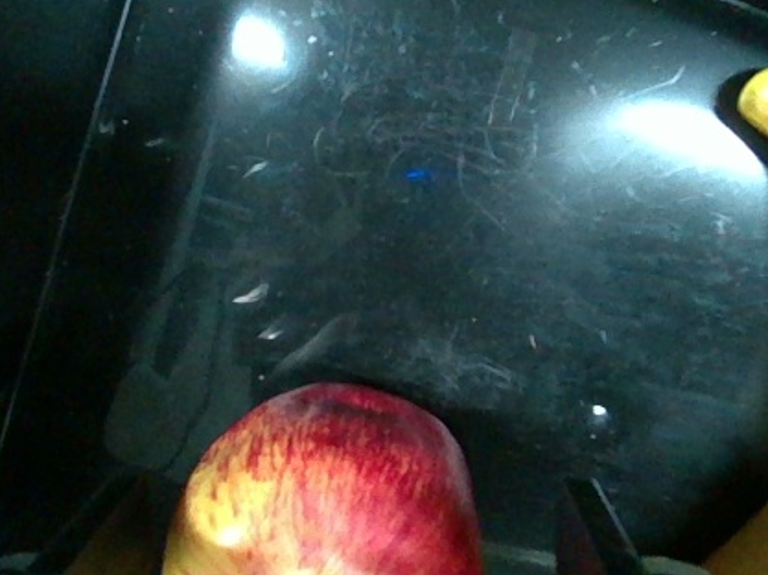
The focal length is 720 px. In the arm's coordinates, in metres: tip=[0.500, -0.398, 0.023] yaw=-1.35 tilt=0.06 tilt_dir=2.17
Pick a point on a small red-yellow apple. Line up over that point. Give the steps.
Small red-yellow apple: at (325, 542)
Where the gripper would land: (355, 530)
Error right in the image ≈ 0.000 m
Error up in the image ≈ 0.016 m
Image right, in the arm's axes = (cos(yaw), sin(yaw)) = (cos(-1.35), sin(-1.35)) = (0.219, -0.976)
Image up, in the arm's axes = (-sin(yaw), cos(yaw)) = (0.976, 0.219)
Move = error right * image right + error up * image up = 0.000 * (0.219, -0.976) + 0.016 * (0.976, 0.219) = (0.016, 0.004) m
New position = tip + move = (0.500, -0.398) + (0.016, 0.004) = (0.516, -0.394) m
Distance to move = sqrt(0.016^2 + 0.004^2) = 0.016 m
Lined up before the move (within 0.02 m)? 0.016 < 0.02, so yes
